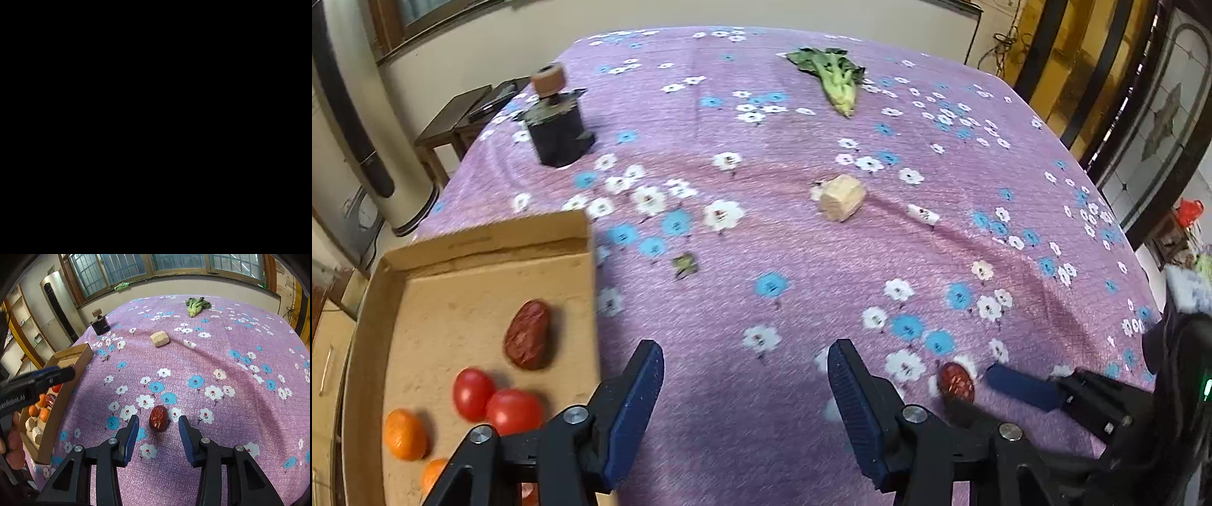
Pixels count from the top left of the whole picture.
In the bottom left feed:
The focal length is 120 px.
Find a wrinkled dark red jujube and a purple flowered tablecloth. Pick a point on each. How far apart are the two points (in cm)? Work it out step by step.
Wrinkled dark red jujube: pixel (158, 418), depth ~ 13.1 cm
Purple flowered tablecloth: pixel (242, 415), depth ~ 12.3 cm
Gap in the image plane ~ 10.8 cm
Depth gap = 13.1 - 12.3 = 0.8 cm
Total distance = sqrt(gap in the image plane**2 + depth gap**2) = sqrt(10.8**2 + 0.8**2) = 10.8 cm
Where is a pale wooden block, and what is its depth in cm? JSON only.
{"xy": [160, 338], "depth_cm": 21.3}
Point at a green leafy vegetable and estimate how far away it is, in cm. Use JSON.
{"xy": [196, 304], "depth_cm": 29.7}
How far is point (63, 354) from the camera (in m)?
0.286
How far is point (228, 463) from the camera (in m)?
0.062
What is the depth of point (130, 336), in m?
0.280
